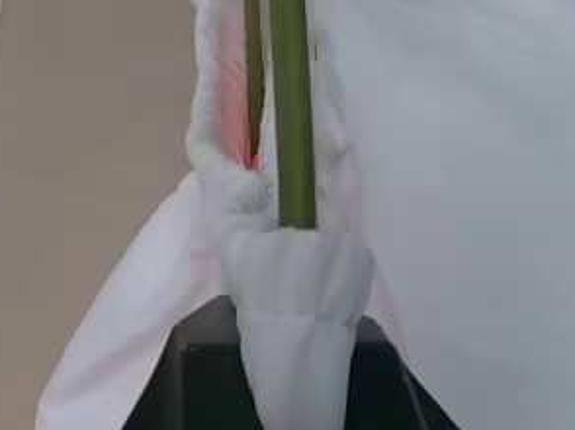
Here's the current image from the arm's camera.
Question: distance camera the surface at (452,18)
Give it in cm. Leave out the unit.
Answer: 30.1

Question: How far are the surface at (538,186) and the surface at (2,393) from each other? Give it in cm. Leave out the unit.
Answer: 19.4

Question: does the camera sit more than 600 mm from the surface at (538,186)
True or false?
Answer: False

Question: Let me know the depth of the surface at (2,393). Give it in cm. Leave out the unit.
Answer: 25.6

